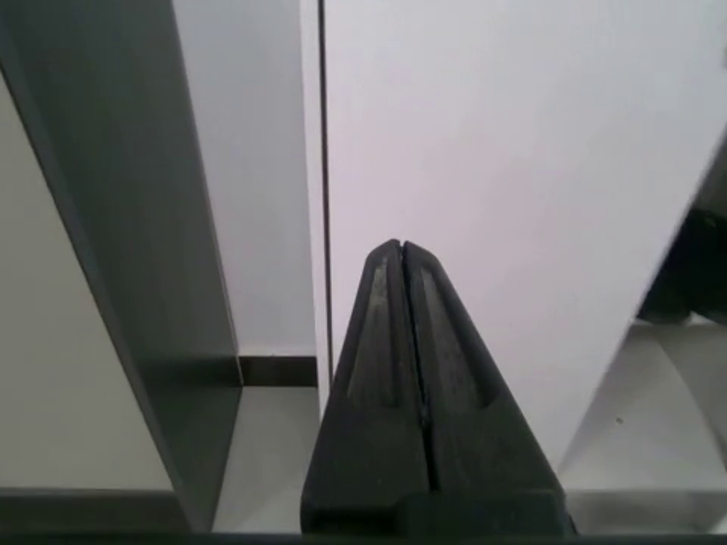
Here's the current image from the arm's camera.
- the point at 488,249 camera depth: 34.7 centimeters
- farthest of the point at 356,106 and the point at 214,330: the point at 214,330
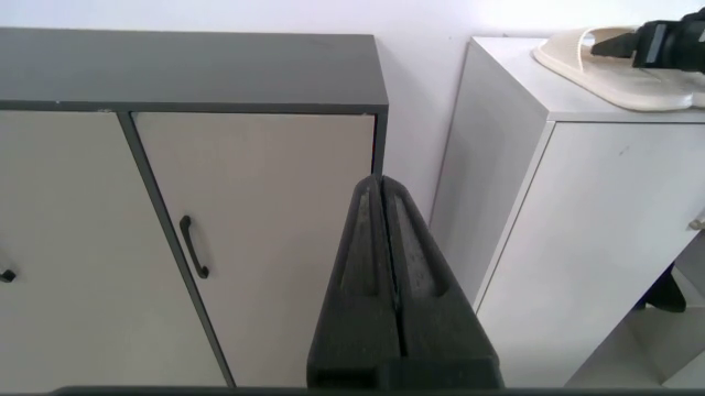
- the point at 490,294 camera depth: 52.1 centimeters
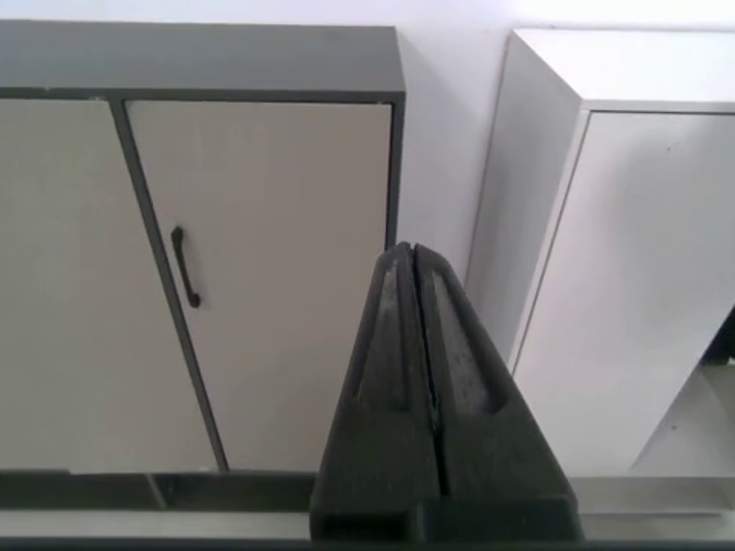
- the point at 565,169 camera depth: 47.6 centimeters
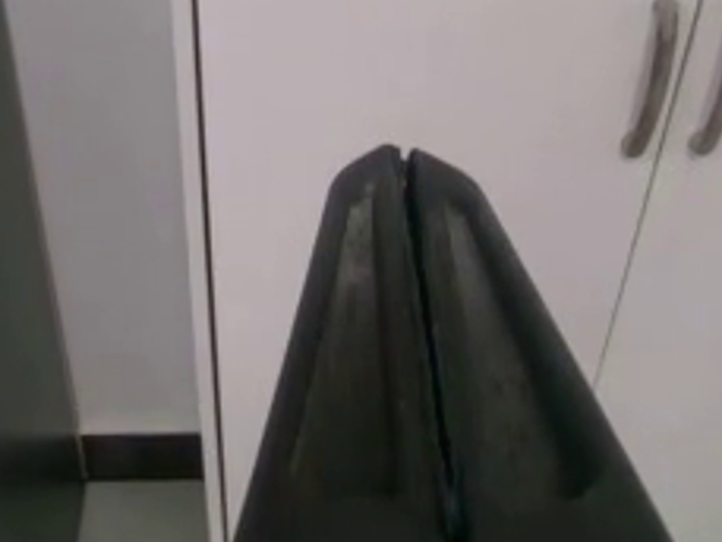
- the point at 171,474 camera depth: 108.6 centimeters
